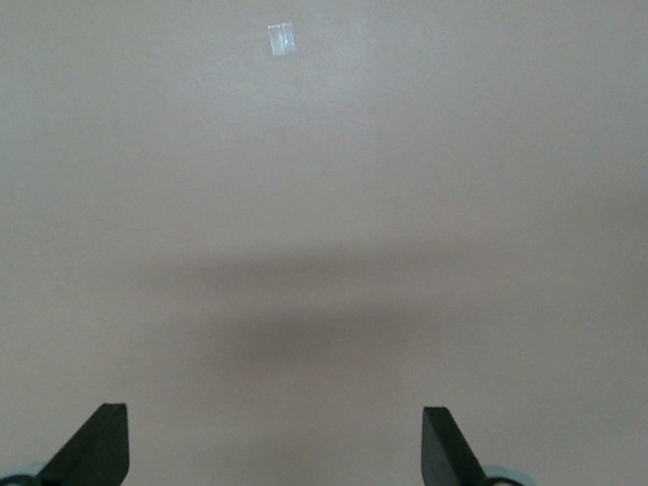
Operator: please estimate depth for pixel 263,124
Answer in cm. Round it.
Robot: ~53 cm
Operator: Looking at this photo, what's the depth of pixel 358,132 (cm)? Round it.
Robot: ~53 cm
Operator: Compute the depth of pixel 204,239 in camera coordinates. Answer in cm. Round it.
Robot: ~55 cm
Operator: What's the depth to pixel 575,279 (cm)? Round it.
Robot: ~56 cm
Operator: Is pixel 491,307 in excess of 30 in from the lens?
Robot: nope
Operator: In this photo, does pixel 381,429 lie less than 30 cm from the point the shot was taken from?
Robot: nope
